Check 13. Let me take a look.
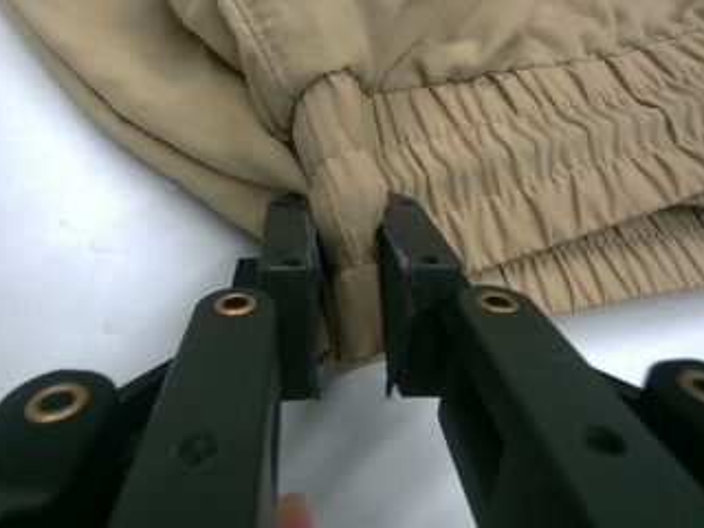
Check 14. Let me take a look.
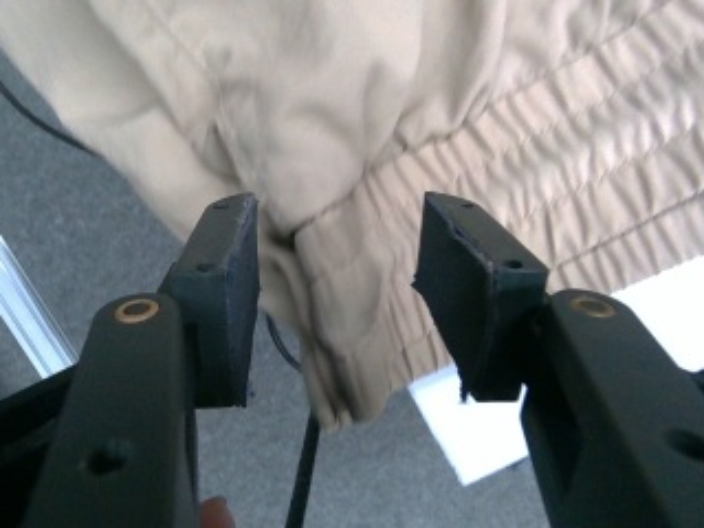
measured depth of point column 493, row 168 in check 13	0.11 m.
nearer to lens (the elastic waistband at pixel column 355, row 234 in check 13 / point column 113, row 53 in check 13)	The elastic waistband at pixel column 355, row 234 in check 13.
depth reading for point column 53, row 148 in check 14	0.81 m.
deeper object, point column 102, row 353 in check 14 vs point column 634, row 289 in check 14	Point column 634, row 289 in check 14.
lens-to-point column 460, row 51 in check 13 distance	0.12 m.
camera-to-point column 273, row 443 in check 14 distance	0.95 m.
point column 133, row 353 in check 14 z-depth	0.06 m.
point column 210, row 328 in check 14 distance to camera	0.08 m.
